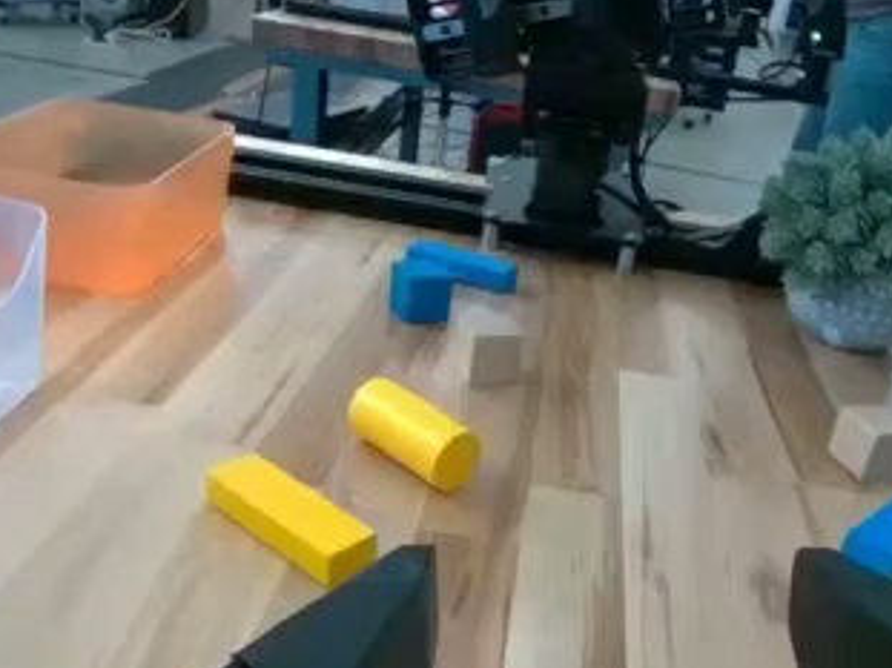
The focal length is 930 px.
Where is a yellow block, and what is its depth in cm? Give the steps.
Location: (268, 500)
Opposite edges: (269, 547), (310, 488)
Apparent span = sqrt((310 - 269)^2 + (547 - 488)^2) = 72 px
Physical span: about 2.8 cm
Depth = focal length * physical span / apparent span = 930 * 2.8 / 72 = 36.2 cm
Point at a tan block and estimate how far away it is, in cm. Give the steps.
Location: (873, 442)
Opposite edges: (855, 475), (887, 411)
Apparent span = sqrt((887 - 855)^2 + (475 - 411)^2) = 72 px
Physical span: about 3.9 cm
Depth = focal length * physical span / apparent span = 930 * 3.9 / 72 = 50.4 cm
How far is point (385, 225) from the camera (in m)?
0.73
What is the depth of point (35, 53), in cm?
462.0
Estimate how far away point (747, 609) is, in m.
0.38
